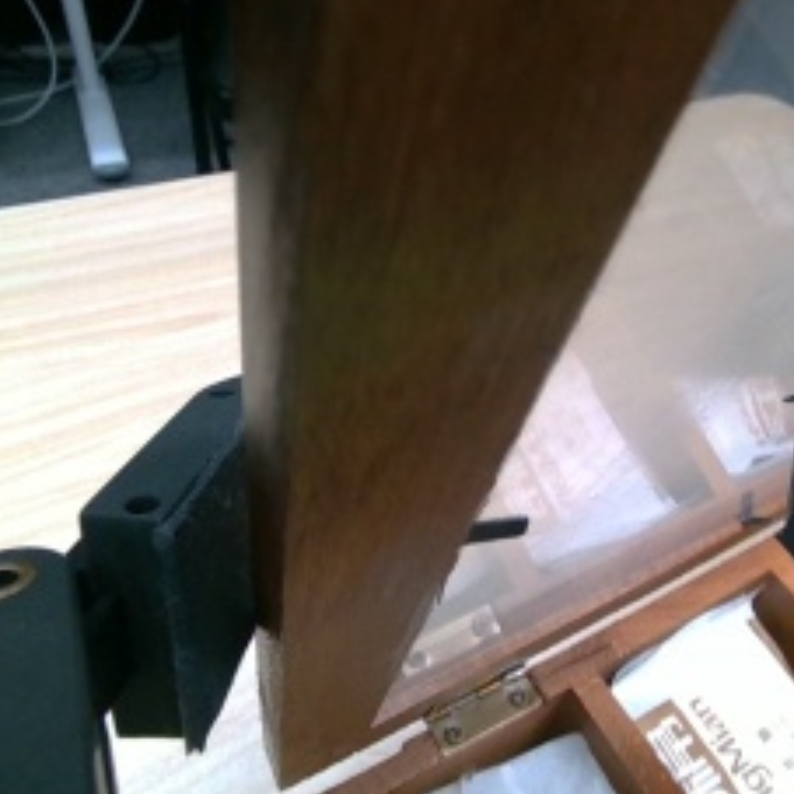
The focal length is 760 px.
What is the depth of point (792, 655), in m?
0.19
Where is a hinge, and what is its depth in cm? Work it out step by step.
Location: (480, 711)
Endpoints: (436, 735), (528, 685)
Apparent size = sqrt((528 - 436)**2 + (735 - 685)**2) = 105 px
Real size ~ 2.2 cm
Depth = focal length * real size / apparent size = 760 * 2.2 / 105 = 15.9 cm
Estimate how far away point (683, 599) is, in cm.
18.0
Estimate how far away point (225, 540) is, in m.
0.07
